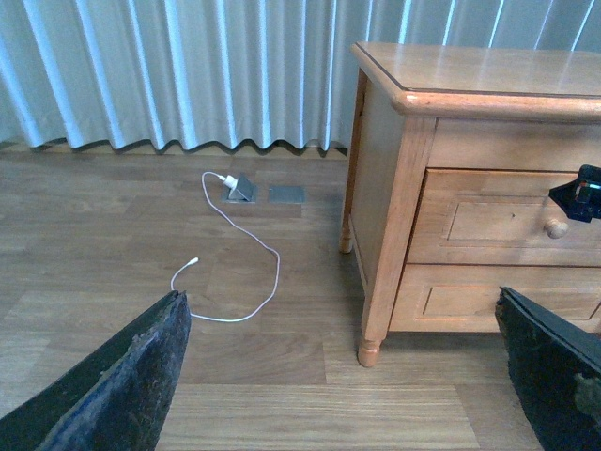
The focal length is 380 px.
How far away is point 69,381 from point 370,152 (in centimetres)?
62.5

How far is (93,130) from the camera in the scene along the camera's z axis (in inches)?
58.68

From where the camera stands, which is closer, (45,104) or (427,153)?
(427,153)

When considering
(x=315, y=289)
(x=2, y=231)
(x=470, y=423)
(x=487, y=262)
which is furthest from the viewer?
(x=2, y=231)

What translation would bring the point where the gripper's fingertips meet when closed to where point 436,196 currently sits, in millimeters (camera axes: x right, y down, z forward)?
(166, -66, 381)

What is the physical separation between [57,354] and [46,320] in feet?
0.365

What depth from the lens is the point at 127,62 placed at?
1.332 metres

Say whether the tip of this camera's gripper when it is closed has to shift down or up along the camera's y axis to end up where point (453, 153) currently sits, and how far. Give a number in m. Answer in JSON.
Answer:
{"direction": "up", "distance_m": 0.115}

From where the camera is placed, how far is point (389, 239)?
1.703 ft

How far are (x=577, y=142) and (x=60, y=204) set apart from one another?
1331 millimetres

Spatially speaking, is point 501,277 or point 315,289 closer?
point 501,277

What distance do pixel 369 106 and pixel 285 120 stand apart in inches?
35.56

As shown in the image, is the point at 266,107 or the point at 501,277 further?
the point at 266,107

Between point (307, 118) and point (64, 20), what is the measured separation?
2.956 feet

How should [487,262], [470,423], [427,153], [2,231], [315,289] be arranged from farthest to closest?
[2,231] → [315,289] → [470,423] → [487,262] → [427,153]

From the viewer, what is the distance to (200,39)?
4.303ft

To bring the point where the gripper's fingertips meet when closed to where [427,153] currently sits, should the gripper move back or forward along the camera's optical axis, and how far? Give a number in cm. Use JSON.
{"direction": "forward", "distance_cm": 34.4}

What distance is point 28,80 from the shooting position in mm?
1367

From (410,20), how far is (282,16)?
44.8 centimetres

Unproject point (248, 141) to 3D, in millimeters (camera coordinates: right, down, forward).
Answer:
(-227, -391, 1634)

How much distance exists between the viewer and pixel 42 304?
829mm

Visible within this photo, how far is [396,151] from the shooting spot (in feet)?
1.497

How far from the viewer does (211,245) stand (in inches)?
40.50

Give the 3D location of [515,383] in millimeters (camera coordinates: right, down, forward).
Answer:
(53, 37, 91)

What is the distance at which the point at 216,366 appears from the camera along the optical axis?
0.706 metres

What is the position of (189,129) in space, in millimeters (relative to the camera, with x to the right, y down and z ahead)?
(-443, -406, 1489)

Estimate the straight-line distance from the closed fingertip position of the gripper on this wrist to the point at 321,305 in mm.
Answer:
762
